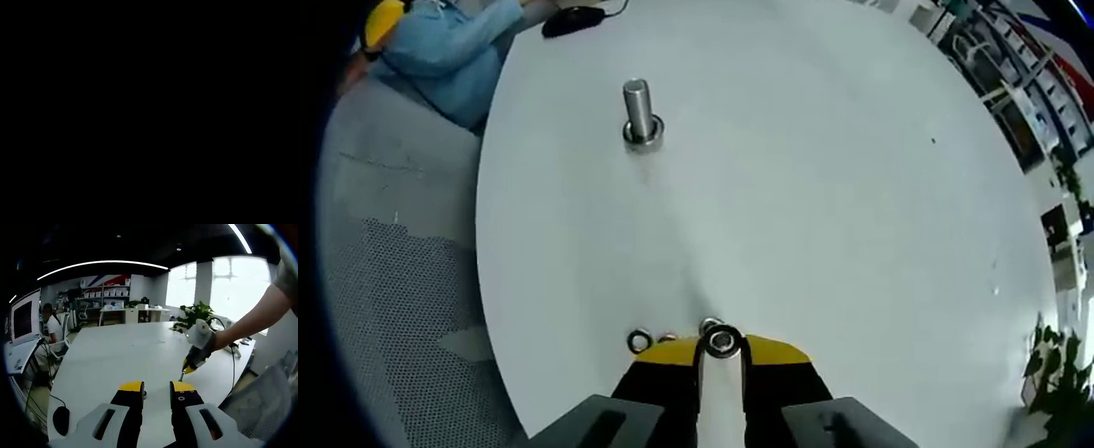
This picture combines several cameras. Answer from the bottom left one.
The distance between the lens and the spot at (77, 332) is 283 centimeters.
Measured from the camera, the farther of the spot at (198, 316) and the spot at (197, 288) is the spot at (197, 288).
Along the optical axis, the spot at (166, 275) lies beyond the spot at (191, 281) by 114 centimeters.
